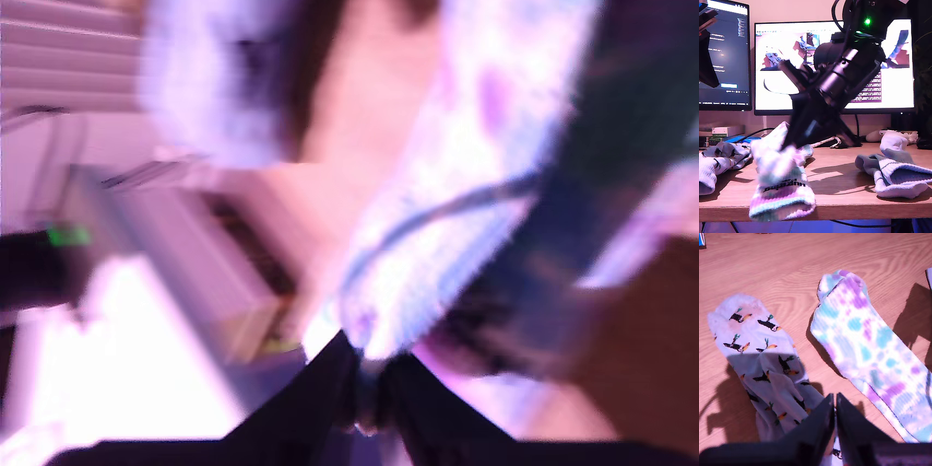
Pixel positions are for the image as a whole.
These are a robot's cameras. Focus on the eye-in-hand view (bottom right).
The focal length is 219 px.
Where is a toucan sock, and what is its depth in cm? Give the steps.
Pixel: (761, 363)
Edges: (739, 376), (794, 346)
Span in the image = √((794 - 739)² + (376 - 346)²) = 63 px
True span ≈ 7.4 cm
Distance = focal length · true span / span in the image = 219 · 7.4 / 63 = 25.7 cm
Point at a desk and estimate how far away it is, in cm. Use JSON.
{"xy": [781, 267], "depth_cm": 34.6}
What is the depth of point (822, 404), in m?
0.115
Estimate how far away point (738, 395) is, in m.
0.272
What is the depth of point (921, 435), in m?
0.273
